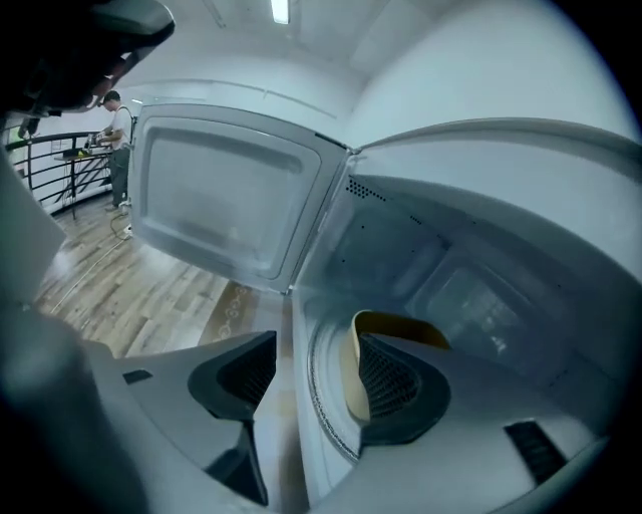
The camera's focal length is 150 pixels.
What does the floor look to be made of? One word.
Wood
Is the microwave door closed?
No, the microwave door is open.
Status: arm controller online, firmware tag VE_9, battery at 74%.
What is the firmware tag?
The firmware tag is VE_9.
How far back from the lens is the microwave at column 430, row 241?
About 247mm.
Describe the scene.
A gripper with dark ridged fingertips is reaching toward an open microwave that has a yellowish container inside. The microwave door is swung open to the left. In the background, a person stands by a dark railing in a bright room with white walls.
